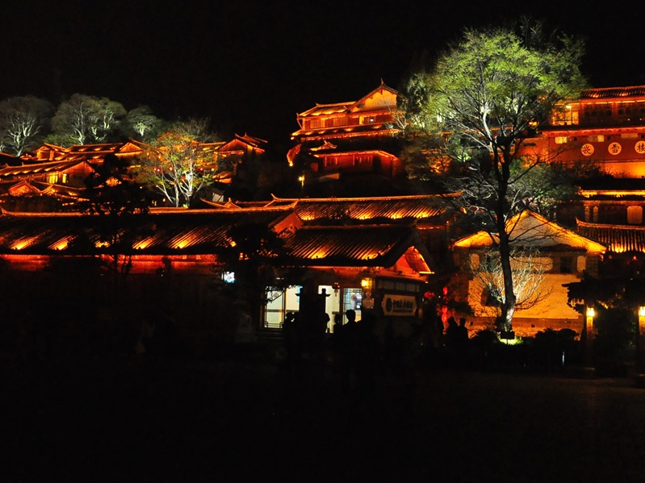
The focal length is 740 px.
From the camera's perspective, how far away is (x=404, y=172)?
57.0 meters

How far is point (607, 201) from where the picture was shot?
45.2 m

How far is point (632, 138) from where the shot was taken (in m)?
50.2

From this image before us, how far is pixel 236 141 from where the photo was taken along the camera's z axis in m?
61.1

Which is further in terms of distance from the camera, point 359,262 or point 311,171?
point 311,171

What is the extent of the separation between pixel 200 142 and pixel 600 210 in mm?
27431

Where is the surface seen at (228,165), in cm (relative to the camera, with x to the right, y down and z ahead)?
(-766, -615, 5974)

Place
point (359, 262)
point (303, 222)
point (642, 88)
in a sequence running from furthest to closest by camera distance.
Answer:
1. point (642, 88)
2. point (303, 222)
3. point (359, 262)

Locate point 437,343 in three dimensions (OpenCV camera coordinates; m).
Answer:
(4.13, 3.64, 26.80)

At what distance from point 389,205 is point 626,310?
916 inches

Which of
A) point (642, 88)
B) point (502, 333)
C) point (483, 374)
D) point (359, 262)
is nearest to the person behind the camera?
point (483, 374)

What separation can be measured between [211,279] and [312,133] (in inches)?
1201

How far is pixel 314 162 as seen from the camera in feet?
195

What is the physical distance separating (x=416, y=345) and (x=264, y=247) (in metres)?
15.9

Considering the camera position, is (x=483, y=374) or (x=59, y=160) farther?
(x=59, y=160)

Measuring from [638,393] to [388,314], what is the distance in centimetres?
1556

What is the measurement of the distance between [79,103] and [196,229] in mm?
40858

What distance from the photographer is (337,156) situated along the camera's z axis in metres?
58.1

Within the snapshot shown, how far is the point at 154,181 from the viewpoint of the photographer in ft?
167

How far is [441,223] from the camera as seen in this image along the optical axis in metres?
44.0

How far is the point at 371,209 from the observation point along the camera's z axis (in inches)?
1859

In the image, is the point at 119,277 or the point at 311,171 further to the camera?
the point at 311,171

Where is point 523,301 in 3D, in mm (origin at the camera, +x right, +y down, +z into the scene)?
(9307, 2798, 34720)
